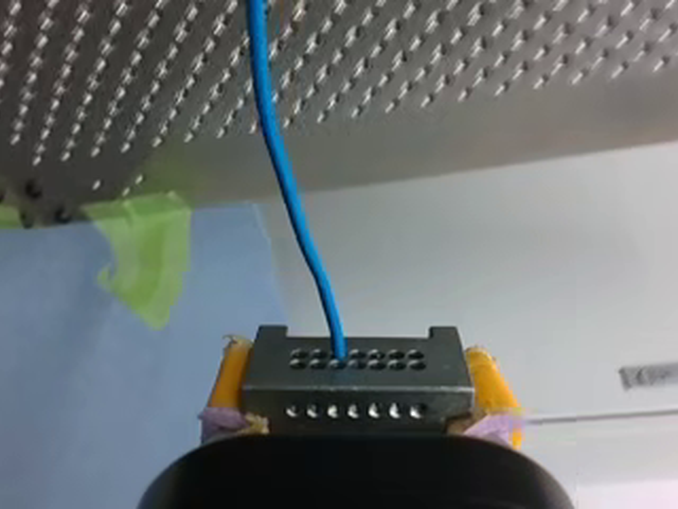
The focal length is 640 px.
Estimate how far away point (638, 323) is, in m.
0.735
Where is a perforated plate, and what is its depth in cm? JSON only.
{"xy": [62, 90], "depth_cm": 34.3}
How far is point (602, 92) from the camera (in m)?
0.343
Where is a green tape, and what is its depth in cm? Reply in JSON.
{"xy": [143, 223], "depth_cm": 43.3}
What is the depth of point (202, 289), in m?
0.599
